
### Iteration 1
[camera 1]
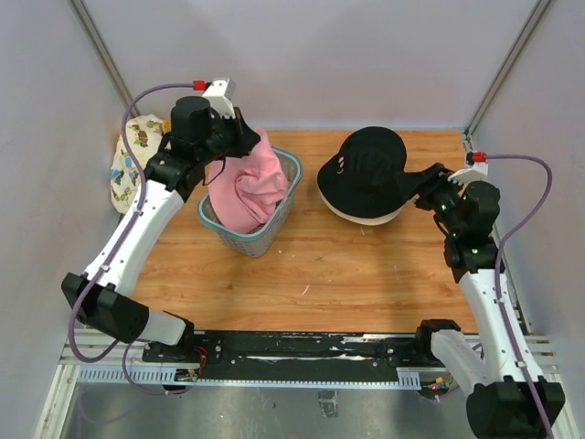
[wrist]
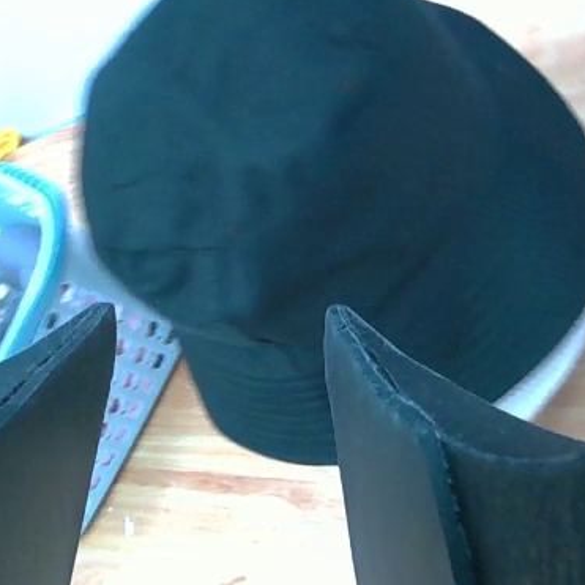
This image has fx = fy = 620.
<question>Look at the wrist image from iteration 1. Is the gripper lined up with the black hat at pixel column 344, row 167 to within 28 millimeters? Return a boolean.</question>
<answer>False</answer>

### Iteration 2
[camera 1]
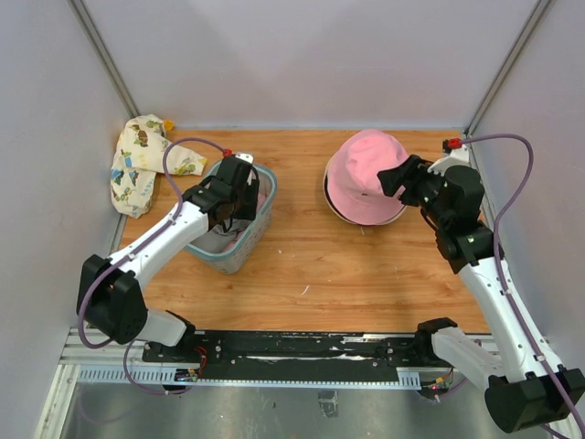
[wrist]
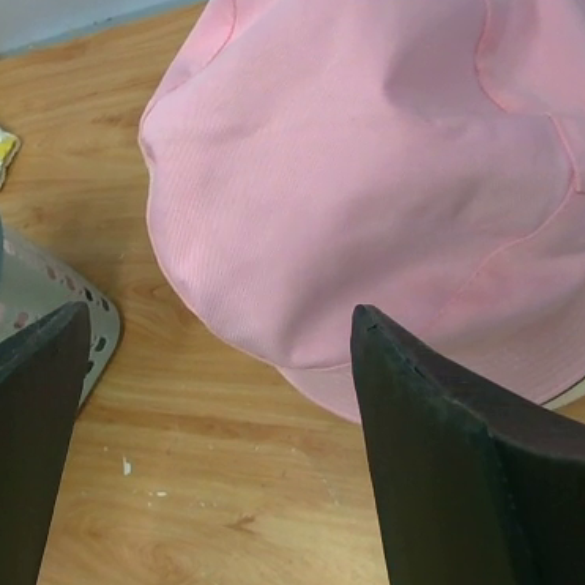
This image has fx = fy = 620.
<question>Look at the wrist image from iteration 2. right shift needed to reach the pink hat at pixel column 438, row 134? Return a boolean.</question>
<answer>True</answer>
